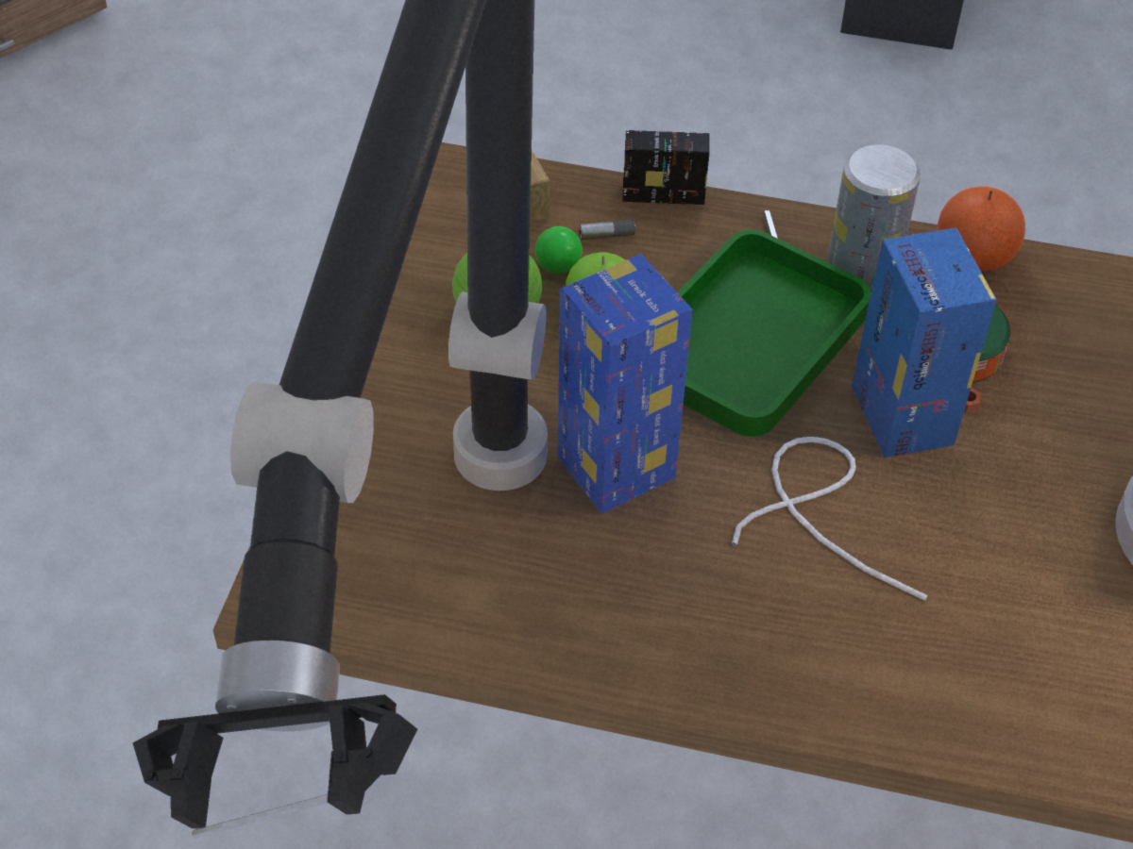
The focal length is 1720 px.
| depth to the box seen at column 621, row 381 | 1.3 m. |
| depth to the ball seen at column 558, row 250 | 1.5 m. |
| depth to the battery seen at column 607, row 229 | 1.6 m. |
